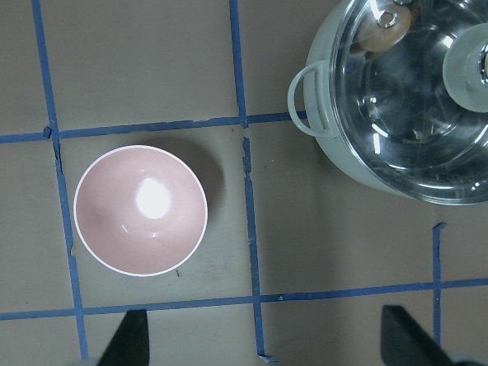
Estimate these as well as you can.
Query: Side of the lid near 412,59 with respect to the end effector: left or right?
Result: right
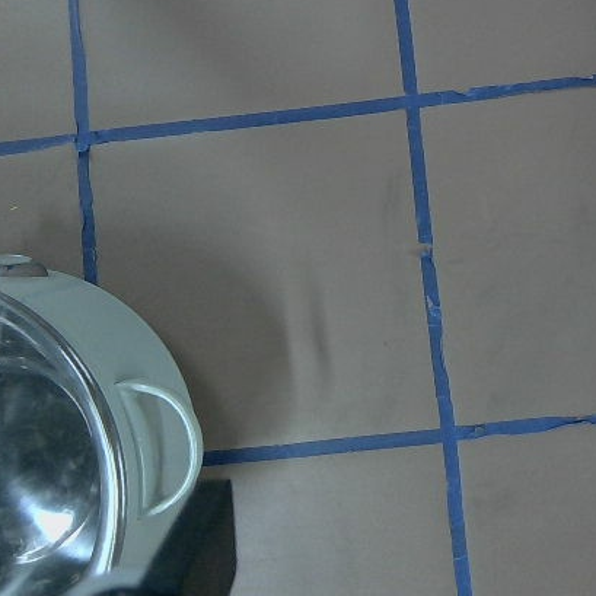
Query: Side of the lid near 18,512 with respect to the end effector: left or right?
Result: left
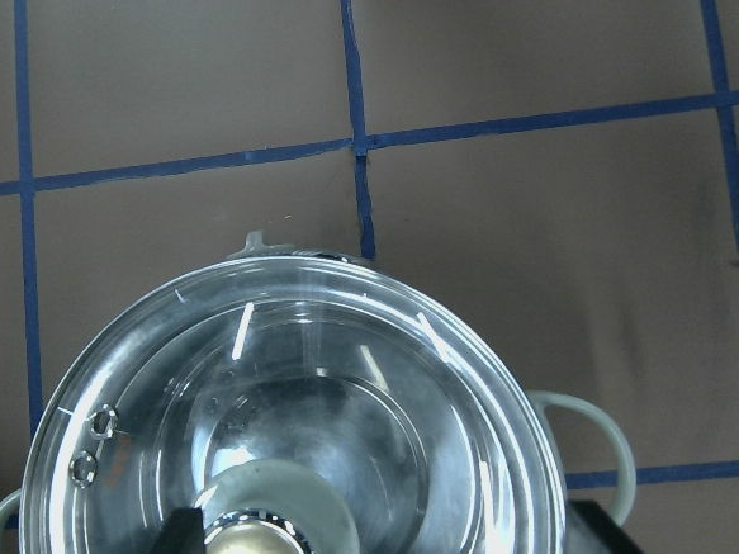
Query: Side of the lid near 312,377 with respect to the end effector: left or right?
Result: left
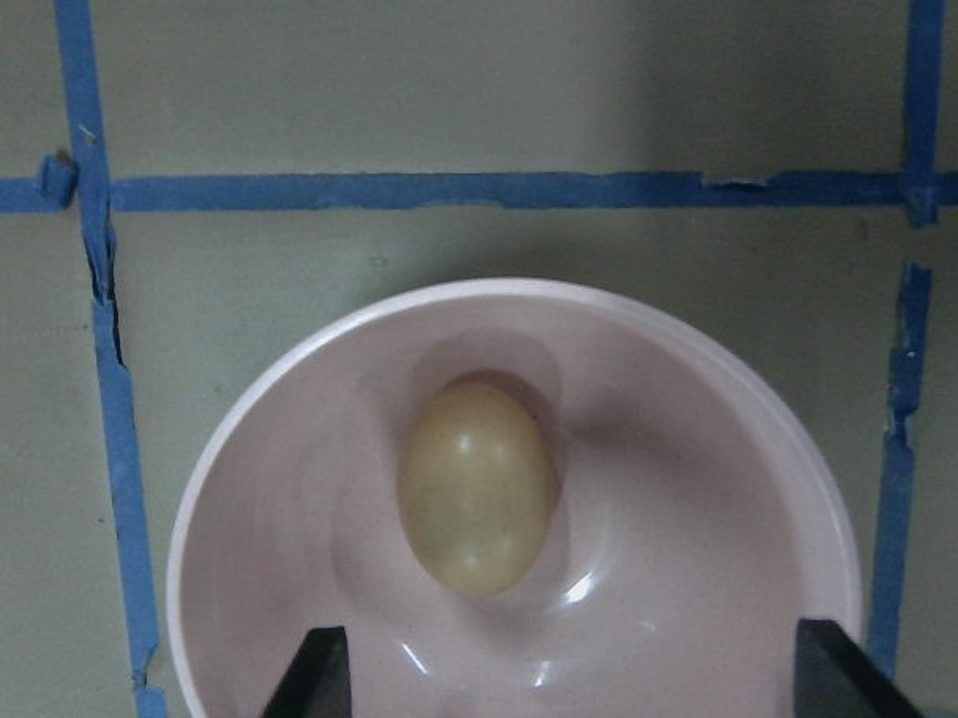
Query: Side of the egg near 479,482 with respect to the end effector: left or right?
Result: left
